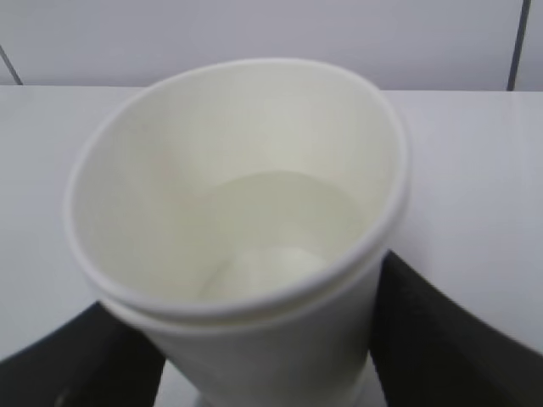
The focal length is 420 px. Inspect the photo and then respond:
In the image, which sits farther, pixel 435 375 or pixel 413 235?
pixel 413 235

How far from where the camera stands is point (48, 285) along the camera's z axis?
0.191 meters

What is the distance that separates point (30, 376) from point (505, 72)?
27.2 cm

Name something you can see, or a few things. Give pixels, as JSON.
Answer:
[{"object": "cup", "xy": [170, 170]}]

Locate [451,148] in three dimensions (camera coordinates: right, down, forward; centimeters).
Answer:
(9.0, -2.0, 21.1)

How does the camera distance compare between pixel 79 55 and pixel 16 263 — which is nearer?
pixel 16 263

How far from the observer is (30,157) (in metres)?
0.282

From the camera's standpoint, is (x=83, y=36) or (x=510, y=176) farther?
(x=83, y=36)

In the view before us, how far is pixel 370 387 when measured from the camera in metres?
0.136

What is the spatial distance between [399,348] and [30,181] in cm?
24.5

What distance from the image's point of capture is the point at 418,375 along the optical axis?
89mm

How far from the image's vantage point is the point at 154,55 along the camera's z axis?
328 mm

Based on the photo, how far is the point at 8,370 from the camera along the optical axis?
0.068 metres

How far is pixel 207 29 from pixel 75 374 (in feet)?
0.890

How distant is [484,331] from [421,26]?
0.218 metres

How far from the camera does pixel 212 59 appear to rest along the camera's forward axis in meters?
0.313

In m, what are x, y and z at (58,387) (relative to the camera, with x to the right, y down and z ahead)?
(-0.033, 0.030, 0.064)

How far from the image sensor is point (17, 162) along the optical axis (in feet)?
0.920
